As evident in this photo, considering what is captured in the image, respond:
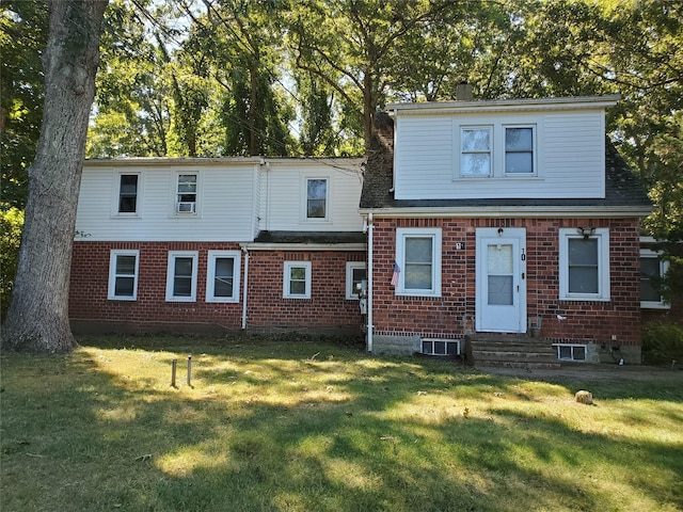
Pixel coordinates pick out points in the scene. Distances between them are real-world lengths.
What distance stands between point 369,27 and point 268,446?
17661 millimetres

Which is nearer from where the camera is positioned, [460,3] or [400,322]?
[400,322]

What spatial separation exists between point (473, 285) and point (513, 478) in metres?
6.60

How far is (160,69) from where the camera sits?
12812mm

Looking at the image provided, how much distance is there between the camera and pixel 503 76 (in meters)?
20.1

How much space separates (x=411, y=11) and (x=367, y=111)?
13.9ft

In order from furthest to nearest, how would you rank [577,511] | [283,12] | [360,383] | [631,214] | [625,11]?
1. [283,12]
2. [625,11]
3. [631,214]
4. [360,383]
5. [577,511]

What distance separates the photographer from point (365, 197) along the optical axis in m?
10.5

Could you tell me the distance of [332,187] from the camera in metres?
14.1

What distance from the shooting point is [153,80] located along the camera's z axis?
43.4ft

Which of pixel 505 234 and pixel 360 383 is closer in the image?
pixel 360 383

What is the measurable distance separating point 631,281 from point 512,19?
1321 cm

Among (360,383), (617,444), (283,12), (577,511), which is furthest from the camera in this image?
(283,12)

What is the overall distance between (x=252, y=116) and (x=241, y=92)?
128 centimetres

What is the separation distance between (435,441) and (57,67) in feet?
33.6

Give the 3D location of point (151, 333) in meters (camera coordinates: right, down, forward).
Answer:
(-5.76, 2.34, 13.52)

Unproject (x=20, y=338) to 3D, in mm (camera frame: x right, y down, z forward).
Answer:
(-6215, 1603, 8656)

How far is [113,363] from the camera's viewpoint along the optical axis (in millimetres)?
7879

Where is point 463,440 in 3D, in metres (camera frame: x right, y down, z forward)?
(1.14, 1.72, 4.18)

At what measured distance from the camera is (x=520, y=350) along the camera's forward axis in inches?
343

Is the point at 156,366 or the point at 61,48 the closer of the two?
the point at 156,366

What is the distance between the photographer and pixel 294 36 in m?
18.0

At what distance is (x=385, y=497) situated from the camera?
10.1ft
